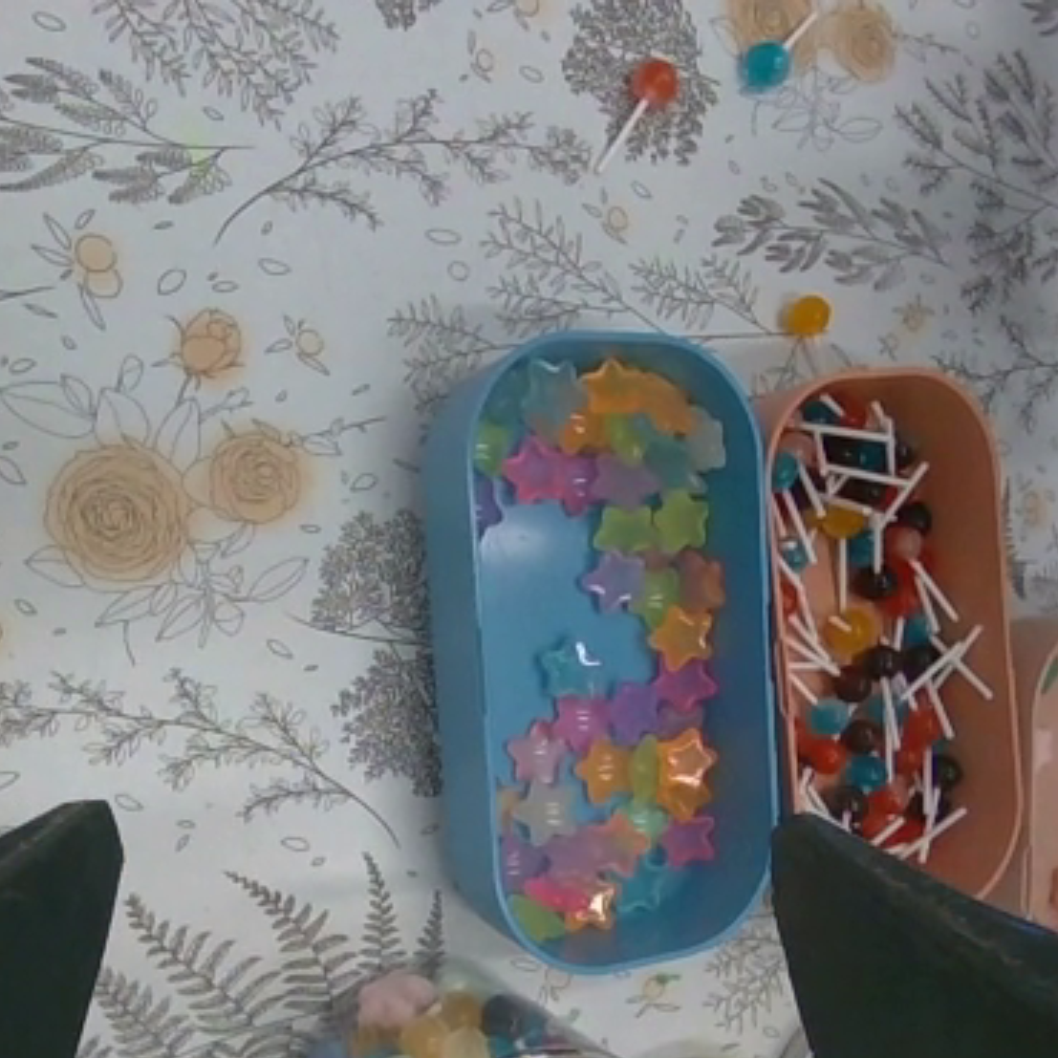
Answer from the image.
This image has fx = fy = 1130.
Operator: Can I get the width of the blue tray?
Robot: 10.7 centimeters
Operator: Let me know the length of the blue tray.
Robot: 19.0 centimeters
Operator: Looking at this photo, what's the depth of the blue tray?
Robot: 36.0 centimeters
